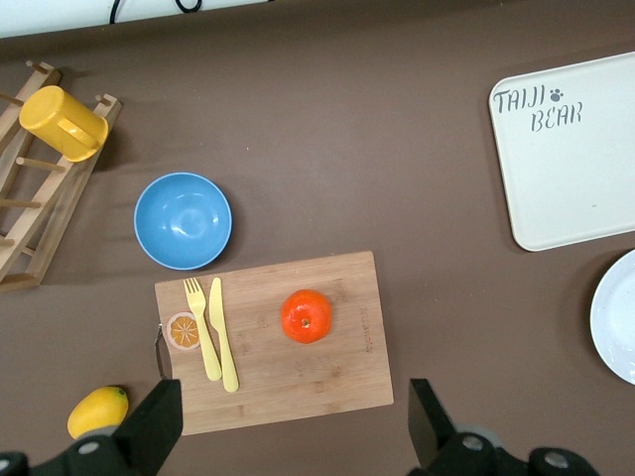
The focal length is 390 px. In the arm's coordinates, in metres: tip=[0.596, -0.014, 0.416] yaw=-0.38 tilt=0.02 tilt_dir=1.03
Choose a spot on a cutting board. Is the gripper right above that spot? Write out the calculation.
Cutting board: pixel (292, 381)
Where the gripper would land: (313, 264)
Offset right in the picture ≈ -0.036 m
Offset up in the picture ≈ -0.177 m
Picture right, in the arm's axes = (cos(yaw), sin(yaw)) = (cos(-0.38), sin(-0.38)) = (0.929, -0.371)
Picture up, in the arm's axes = (-sin(yaw), cos(yaw)) = (0.371, 0.929)
Move = offset right × picture right + offset up × picture up = -0.036 × (0.929, -0.371) + (-0.177) × (0.371, 0.929) = (-0.099, -0.151) m
Goal = tip + move = (0.596, -0.014) + (-0.099, -0.151) = (0.497, -0.165) m
Distance to move = √((-0.099)² + (-0.151)²) = 0.181 m
Lined up (within 0.02 m)? 0.181 ≥ 0.02, so no
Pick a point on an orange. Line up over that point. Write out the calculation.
Orange: pixel (305, 312)
Where the gripper would land: (313, 264)
Offset right in the picture ≈ -0.012 m
Offset up in the picture ≈ -0.057 m
Picture right, in the arm's axes = (cos(yaw), sin(yaw)) = (cos(-0.38), sin(-0.38)) = (0.929, -0.371)
Picture up, in the arm's axes = (-sin(yaw), cos(yaw)) = (0.371, 0.929)
Move = offset right × picture right + offset up × picture up = -0.012 × (0.929, -0.371) + (-0.057) × (0.371, 0.929) = (-0.032, -0.049) m
Goal = tip + move = (0.596, -0.014) + (-0.032, -0.049) = (0.564, -0.063) m
Distance to move = √((-0.032)² + (-0.049)²) = 0.059 m
Lined up before moving (within 0.02 m)? 0.059 ≥ 0.02, so no
